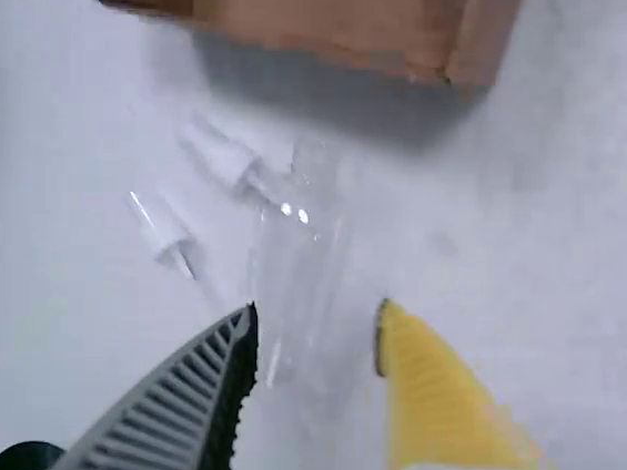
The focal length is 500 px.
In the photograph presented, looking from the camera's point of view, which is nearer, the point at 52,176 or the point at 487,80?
the point at 487,80

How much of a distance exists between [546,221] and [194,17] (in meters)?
0.188

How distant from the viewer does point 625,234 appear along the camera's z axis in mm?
185

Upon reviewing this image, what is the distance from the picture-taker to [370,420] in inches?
10.43

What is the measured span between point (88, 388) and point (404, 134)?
343mm

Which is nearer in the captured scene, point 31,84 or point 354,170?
point 354,170

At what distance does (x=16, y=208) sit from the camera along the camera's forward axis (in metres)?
0.401

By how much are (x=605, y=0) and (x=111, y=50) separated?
0.252 metres

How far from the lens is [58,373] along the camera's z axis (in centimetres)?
43.3

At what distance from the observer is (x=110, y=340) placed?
1.243 feet

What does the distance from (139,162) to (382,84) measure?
0.546 ft

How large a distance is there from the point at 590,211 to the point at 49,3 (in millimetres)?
323

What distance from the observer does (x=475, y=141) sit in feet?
0.677

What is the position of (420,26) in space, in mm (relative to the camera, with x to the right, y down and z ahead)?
(40, -80, 195)

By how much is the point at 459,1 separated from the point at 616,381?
0.513ft

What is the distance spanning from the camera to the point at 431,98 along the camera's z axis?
210mm

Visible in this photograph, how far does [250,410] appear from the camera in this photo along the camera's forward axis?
1.028ft

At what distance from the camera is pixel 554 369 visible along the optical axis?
0.209m

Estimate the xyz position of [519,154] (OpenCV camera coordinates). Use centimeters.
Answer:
(8.0, -3.1, 19.9)

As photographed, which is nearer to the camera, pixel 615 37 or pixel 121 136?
pixel 615 37

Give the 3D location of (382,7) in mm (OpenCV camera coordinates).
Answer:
(27, -89, 201)
